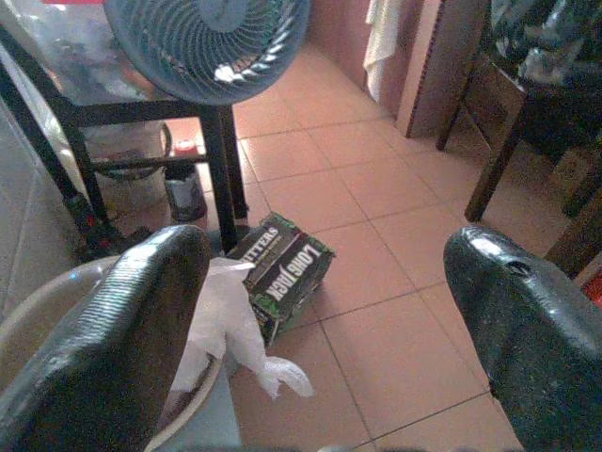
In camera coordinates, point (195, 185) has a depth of 41 inches.
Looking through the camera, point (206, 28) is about 18 inches away.
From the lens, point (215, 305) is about 17 inches away.
